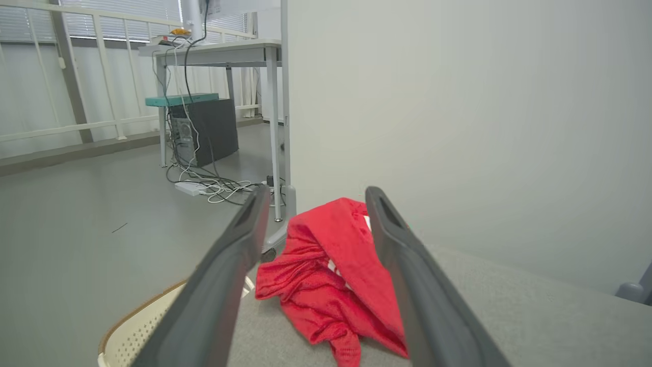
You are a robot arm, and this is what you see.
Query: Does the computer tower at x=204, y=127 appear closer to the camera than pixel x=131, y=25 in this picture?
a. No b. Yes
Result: b.
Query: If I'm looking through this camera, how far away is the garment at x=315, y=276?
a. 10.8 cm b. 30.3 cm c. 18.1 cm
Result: b.
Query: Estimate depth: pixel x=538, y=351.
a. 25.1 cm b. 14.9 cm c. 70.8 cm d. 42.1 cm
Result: a.
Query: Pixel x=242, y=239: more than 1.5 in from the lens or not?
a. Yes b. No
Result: a.
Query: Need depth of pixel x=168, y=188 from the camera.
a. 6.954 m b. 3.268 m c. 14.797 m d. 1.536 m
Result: d.
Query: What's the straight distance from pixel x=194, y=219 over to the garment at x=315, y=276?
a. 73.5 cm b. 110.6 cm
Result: b.
